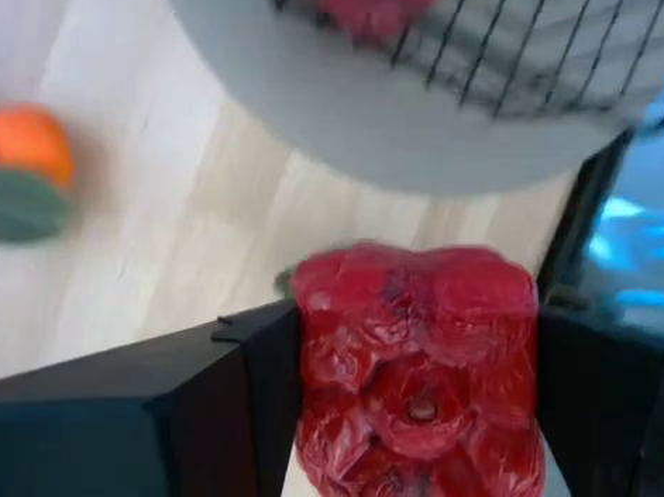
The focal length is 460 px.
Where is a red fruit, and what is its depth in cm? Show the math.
Pixel: (413, 393)
Opposite edges: (370, 383), (465, 430)
Size in pixels = √((465 - 370)² + (430 - 383)²) = 106 px
Physical size ≈ 2.3 cm
Distance = focal length × physical size / size in pixels = 460 × 2.3 / 106 = 10.0 cm
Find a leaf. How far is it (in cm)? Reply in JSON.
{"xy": [3, 202], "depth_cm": 21.5}
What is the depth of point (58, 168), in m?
0.234
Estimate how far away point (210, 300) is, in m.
0.281
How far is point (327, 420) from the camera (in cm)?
9.9
